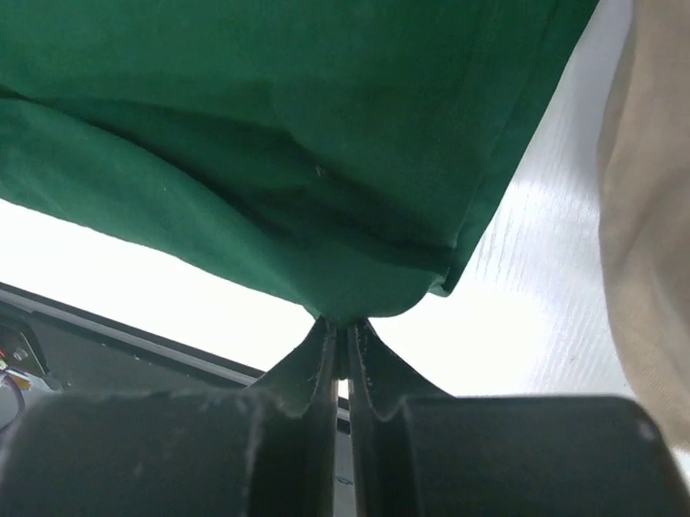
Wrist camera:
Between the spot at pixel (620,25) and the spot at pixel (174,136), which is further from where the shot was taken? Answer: The spot at pixel (174,136).
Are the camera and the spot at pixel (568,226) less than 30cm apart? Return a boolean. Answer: True
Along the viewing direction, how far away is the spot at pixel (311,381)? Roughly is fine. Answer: 8cm.
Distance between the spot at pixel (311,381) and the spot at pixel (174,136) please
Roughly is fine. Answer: 17cm.
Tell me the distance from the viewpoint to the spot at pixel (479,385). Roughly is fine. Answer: 26cm.
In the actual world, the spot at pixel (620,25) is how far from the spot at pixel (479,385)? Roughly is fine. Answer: 19cm.
